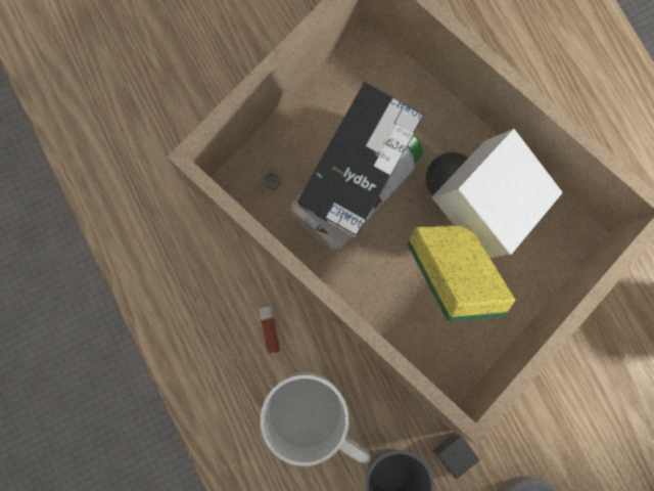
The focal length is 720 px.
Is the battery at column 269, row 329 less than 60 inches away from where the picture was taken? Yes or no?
Yes.
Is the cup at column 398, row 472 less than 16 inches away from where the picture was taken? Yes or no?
No.
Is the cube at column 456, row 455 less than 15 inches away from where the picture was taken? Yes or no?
No.
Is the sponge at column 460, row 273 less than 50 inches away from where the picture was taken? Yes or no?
Yes.
